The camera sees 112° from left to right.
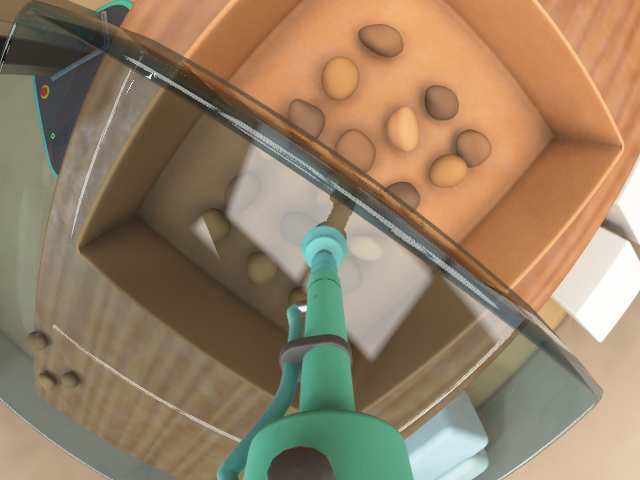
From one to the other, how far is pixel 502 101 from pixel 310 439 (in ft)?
1.625

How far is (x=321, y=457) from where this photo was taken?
0.048m

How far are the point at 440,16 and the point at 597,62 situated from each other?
325 millimetres

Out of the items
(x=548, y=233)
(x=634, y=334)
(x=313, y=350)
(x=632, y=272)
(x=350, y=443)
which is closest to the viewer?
(x=350, y=443)

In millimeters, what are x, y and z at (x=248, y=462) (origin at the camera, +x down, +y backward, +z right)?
(55, -66, -18)

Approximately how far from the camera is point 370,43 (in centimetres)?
34.7

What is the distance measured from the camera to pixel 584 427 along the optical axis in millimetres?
937

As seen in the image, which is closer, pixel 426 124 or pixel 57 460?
pixel 426 124

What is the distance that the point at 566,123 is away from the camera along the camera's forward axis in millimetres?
352

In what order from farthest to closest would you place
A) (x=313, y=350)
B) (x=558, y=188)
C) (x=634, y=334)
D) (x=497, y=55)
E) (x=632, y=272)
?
(x=634, y=334) > (x=632, y=272) > (x=497, y=55) > (x=558, y=188) > (x=313, y=350)

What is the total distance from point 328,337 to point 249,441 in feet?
0.158

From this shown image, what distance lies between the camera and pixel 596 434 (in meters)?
0.861

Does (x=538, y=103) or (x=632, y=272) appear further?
(x=632, y=272)

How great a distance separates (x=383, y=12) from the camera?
358 mm

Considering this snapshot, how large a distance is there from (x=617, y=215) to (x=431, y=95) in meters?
1.129

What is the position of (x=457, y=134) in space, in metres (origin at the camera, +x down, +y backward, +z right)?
(-0.149, -0.416, 0.194)

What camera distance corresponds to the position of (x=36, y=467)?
97.9 cm

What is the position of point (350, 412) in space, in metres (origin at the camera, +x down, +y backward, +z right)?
(0.041, -0.070, 0.007)

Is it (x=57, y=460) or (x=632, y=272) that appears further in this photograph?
(x=57, y=460)

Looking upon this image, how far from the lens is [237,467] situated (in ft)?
0.248

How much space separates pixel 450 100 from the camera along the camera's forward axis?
36.9cm

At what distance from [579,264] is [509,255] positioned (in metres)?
0.984

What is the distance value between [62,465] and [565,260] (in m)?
2.361
